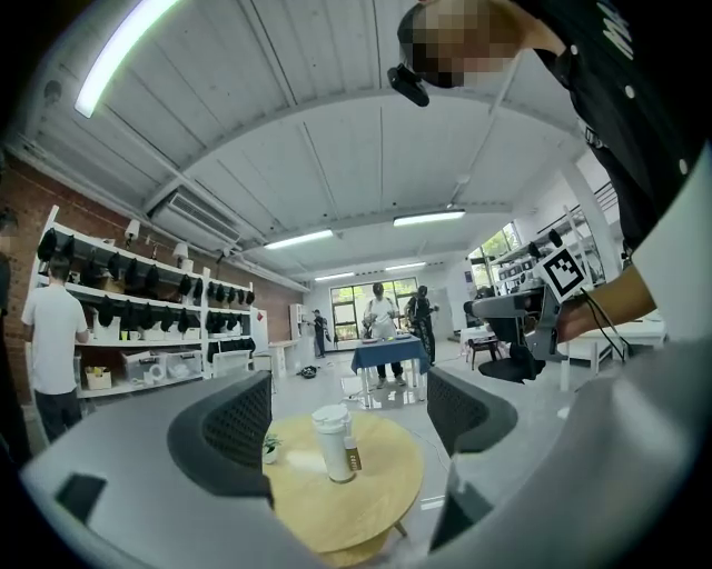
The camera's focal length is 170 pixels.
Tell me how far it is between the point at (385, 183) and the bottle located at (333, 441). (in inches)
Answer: Around 105.0 inches
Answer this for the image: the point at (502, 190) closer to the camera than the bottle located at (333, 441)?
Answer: No
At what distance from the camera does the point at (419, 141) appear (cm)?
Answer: Around 151.1 centimetres
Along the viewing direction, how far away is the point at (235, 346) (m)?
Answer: Around 2.278 metres
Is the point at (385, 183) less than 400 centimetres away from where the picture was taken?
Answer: Yes
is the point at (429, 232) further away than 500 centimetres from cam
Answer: No
